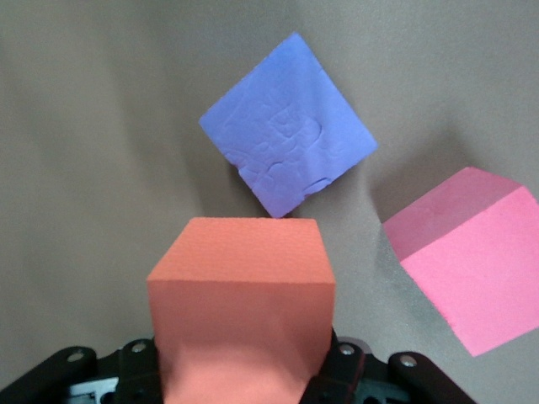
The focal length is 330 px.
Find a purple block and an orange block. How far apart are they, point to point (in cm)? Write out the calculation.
Purple block: pixel (283, 125), depth ≈ 14.5 cm
Orange block: pixel (242, 288), depth ≈ 9.8 cm
Gap in the image plane ≈ 6.2 cm
Depth gap = 14.5 − 9.8 = 4.7 cm
Total distance = √(gap in the image plane² + depth gap²) = √(6.2² + 4.7²) = 7.8 cm
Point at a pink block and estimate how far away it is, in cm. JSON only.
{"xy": [465, 240], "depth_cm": 14.1}
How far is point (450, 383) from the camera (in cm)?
9.6
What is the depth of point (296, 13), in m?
0.184
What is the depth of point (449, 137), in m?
0.185
